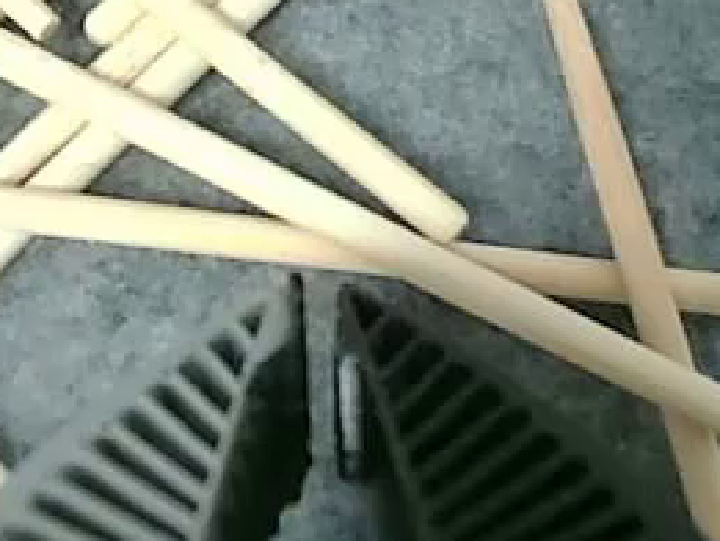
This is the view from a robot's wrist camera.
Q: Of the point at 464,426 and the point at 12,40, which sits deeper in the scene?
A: point at 12,40
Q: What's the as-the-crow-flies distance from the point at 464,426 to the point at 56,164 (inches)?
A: 2.8
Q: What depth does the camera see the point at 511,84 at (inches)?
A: 6.7
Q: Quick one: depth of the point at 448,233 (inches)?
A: 6.2
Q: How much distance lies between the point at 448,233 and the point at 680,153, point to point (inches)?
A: 1.4
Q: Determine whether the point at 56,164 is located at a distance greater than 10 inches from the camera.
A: no
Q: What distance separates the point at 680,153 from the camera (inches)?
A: 6.7
